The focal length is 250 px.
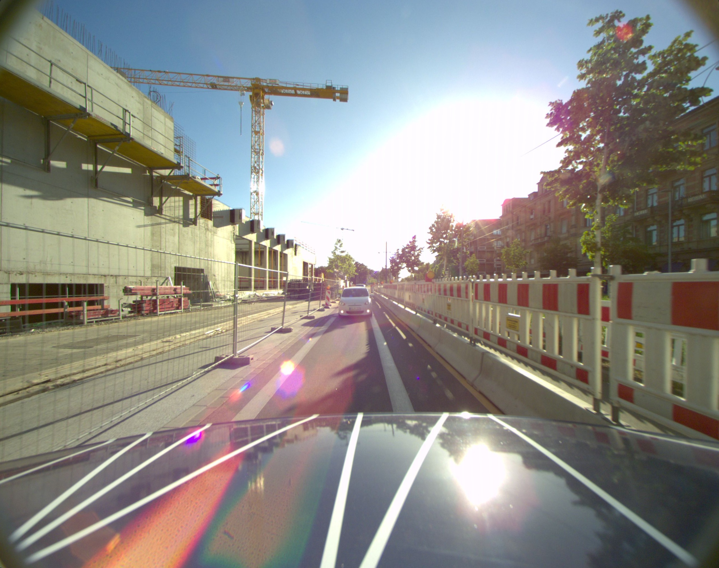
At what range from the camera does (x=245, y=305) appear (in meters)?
18.2

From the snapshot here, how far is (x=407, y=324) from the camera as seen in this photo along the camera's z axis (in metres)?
9.29

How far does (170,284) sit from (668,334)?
18.4 metres

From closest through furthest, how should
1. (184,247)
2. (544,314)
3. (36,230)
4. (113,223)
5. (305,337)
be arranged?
(544,314) < (305,337) < (36,230) < (113,223) < (184,247)

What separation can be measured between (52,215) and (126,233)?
268cm

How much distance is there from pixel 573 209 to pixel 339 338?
22.2 ft

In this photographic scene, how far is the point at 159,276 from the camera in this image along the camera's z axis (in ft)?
45.8

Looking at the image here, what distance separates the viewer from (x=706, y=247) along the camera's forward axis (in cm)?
2180

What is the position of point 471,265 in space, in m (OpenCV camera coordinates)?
(15.38, -3.06, 35.25)

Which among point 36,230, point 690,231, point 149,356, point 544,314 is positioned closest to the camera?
point 544,314

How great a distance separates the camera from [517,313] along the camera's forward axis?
9.54 ft

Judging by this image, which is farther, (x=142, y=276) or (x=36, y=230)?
(x=142, y=276)

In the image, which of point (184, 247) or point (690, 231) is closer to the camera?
point (184, 247)

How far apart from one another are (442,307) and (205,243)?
17.6 meters

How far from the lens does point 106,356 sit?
17.4 ft

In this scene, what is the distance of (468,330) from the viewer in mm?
4144

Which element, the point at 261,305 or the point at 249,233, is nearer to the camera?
the point at 261,305

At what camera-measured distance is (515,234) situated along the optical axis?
49826mm

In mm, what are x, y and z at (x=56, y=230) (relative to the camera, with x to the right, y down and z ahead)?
(-11670, -2149, 9688)

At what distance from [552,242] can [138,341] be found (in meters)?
49.2

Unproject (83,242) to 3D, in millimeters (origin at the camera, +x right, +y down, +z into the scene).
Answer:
(-11554, -1855, 10515)

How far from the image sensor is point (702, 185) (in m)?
22.4

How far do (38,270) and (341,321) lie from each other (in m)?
11.3
